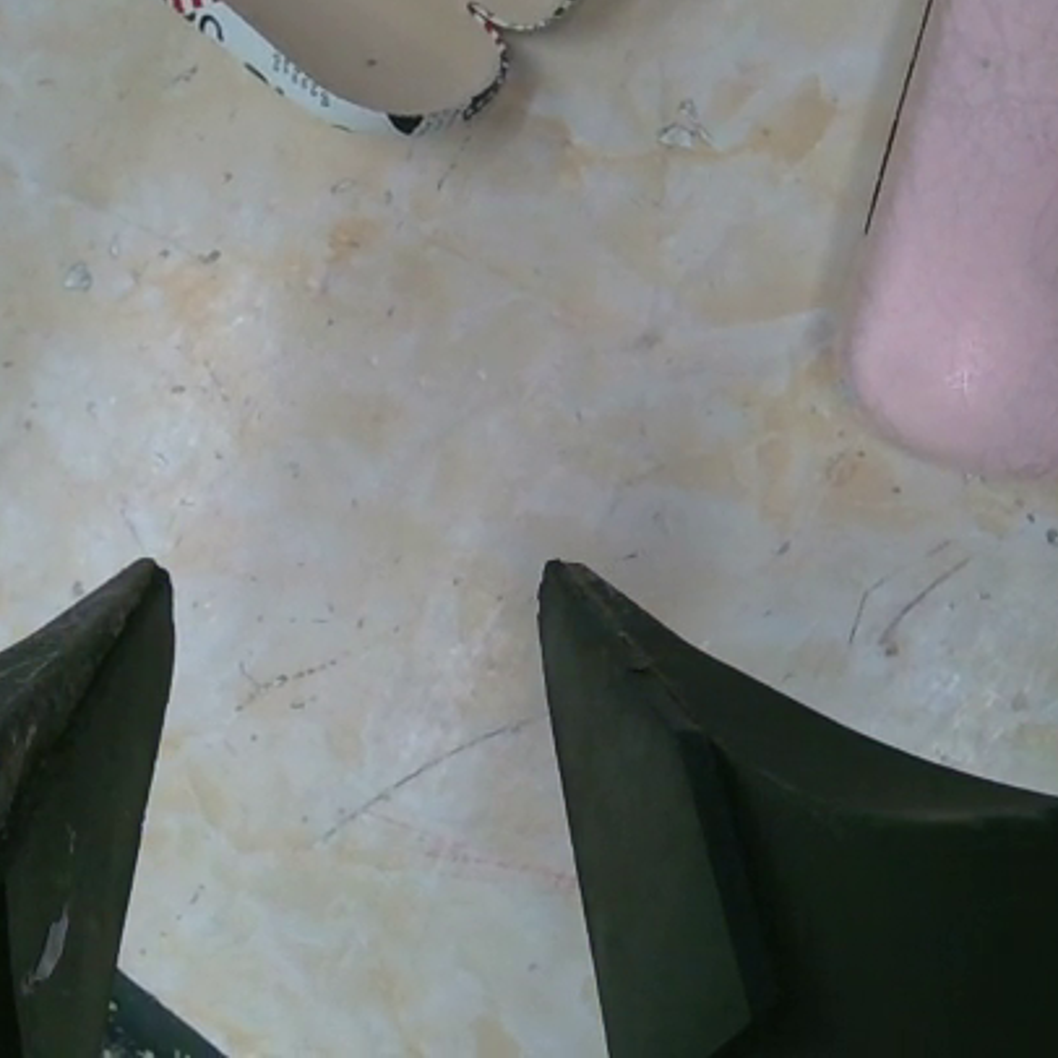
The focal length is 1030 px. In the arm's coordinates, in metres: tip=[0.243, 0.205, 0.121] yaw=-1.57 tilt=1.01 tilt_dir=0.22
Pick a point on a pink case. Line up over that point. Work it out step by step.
Pink case: pixel (1046, 225)
Going straight down, the gripper lands at: (509, 568)
Offset right in the image ~ 0.109 m
Offset up in the image ~ 0.065 m
Image right, in the arm's axes = (cos(yaw), sin(yaw)) = (cos(-1.57), sin(-1.57)) = (0.001, -1.000)
Image up, in the arm's axes = (-sin(yaw), cos(yaw)) = (1.000, 0.001)
Move = offset right * image right + offset up * image up = 0.109 * (0.001, -1.000) + 0.065 * (1.000, 0.001) = (0.065, -0.109) m
New position = tip + move = (0.243, 0.205) + (0.065, -0.109) = (0.308, 0.096) m
Length of the move = sqrt(0.065**2 + (-0.109)**2) = 0.127 m
Lined up before moving (within 0.02 m)? 0.127 >= 0.02, so no
